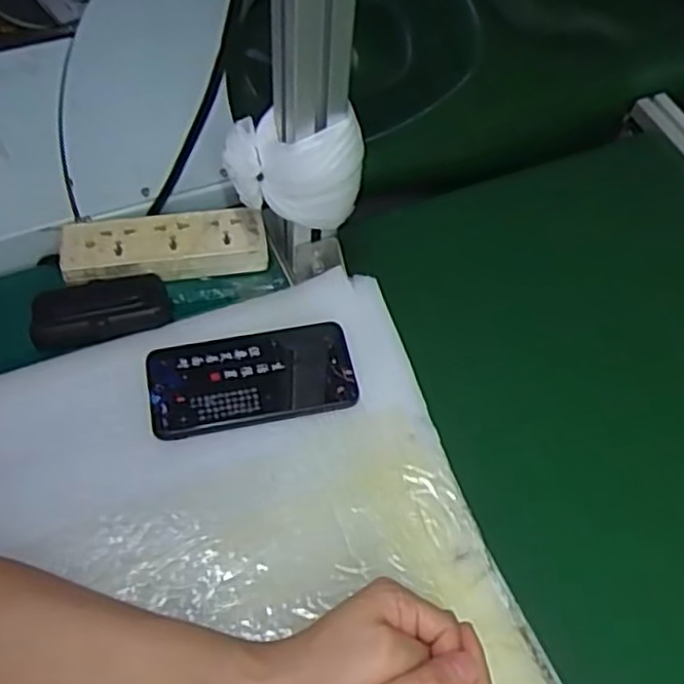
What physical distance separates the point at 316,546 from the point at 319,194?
25.2 cm

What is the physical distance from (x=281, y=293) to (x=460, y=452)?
0.32 m

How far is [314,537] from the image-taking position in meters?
0.51

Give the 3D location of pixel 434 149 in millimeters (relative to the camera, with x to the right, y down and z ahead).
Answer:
(97, -201, 755)

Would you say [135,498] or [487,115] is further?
[487,115]

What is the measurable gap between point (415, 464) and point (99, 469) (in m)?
0.23

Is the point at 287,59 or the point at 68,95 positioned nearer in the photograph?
the point at 287,59

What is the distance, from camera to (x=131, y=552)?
49.9 cm

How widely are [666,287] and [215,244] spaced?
1.447ft

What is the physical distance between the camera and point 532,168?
0.76 meters

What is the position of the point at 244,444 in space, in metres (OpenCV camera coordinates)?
(-0.073, 0.077, 0.546)

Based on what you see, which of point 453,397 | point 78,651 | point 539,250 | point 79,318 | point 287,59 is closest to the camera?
point 78,651

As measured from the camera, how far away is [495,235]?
722 mm

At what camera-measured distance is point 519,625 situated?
0.49 meters

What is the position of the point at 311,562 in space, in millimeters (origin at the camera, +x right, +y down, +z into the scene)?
(-21, 152, 499)

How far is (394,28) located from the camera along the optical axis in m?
0.81

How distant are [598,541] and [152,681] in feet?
1.77

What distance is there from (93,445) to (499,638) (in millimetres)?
317

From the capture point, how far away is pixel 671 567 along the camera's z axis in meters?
0.75

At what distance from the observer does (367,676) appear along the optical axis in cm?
38.3

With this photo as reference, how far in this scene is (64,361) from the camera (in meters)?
0.57

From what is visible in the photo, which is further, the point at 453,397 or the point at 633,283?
the point at 453,397

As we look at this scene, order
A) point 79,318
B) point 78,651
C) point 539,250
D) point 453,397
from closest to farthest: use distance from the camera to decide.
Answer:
point 78,651
point 79,318
point 539,250
point 453,397
